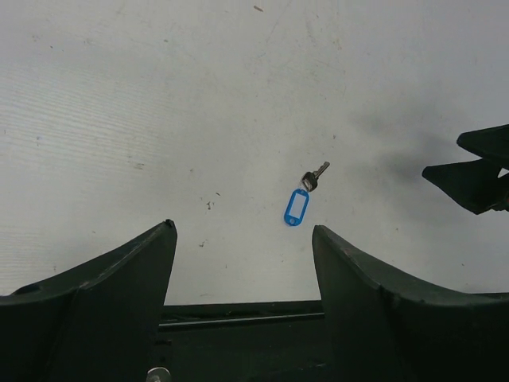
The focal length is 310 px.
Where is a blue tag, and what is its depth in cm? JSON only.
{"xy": [297, 204], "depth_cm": 39.3}
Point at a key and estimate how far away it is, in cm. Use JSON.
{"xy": [310, 179], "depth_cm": 40.3}
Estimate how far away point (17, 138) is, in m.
0.255
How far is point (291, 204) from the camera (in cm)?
38.9
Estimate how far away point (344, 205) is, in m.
0.435
